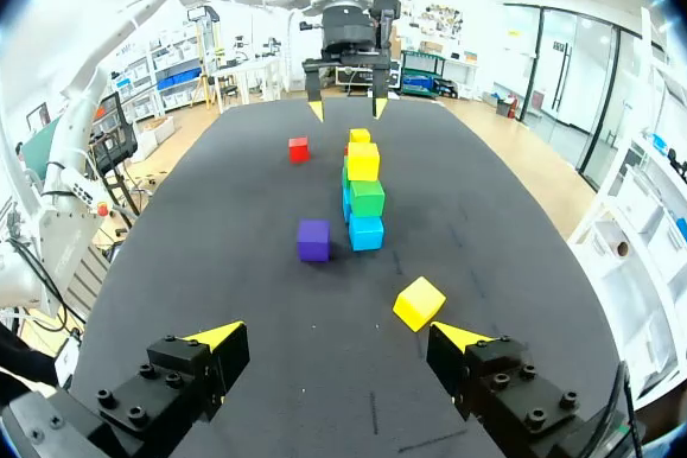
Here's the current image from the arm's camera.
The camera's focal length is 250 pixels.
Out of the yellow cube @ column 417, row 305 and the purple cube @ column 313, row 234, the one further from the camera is the purple cube.
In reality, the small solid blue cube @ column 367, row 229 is 1.4 in wide.
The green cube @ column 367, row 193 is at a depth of 9.5 in.
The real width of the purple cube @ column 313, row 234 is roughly 1.2 in.
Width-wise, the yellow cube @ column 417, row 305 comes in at 1.5 in.
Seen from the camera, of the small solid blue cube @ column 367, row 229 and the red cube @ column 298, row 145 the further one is the red cube.
